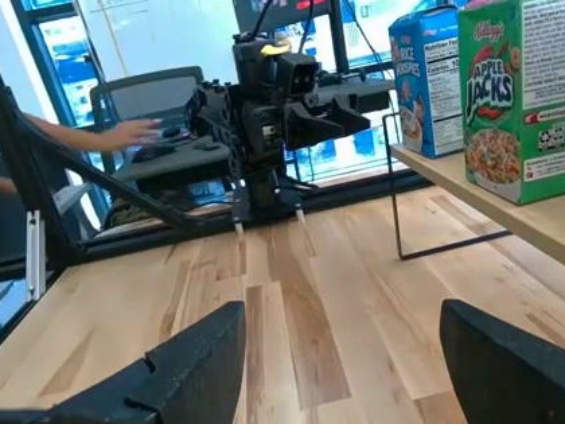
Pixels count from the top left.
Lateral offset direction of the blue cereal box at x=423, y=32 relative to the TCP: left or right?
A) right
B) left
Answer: A
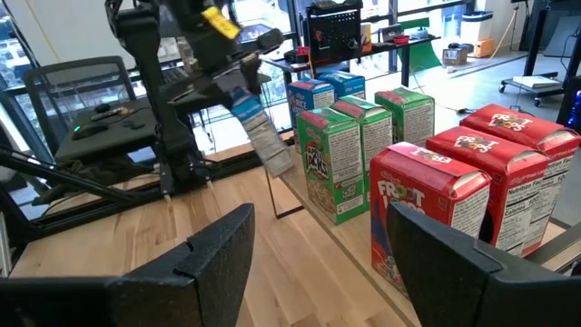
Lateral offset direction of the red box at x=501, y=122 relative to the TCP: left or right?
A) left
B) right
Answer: B
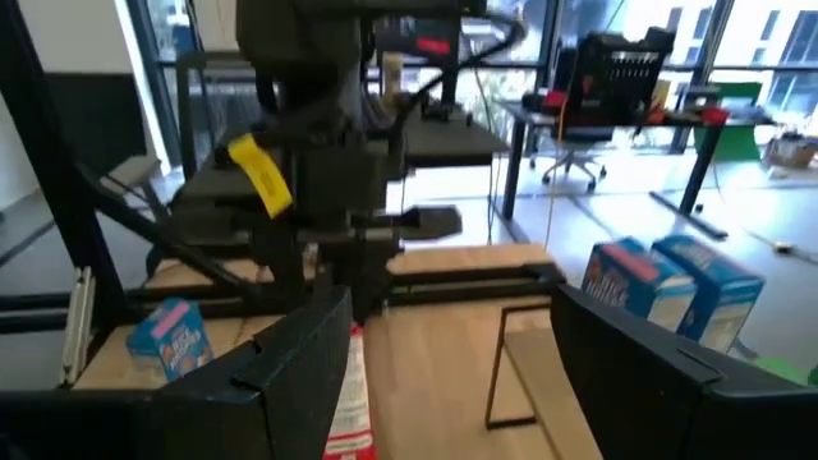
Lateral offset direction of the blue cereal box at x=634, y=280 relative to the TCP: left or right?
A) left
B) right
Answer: B
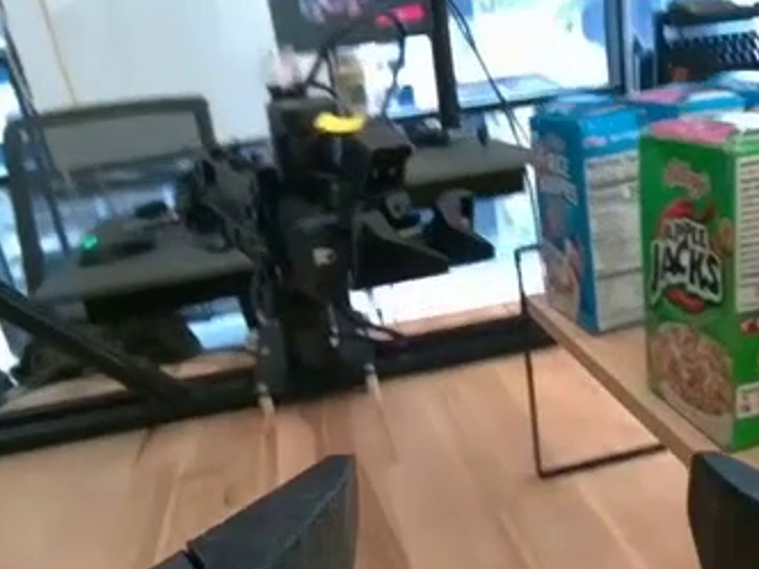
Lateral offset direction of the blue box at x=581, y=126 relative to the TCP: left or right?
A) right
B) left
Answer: A
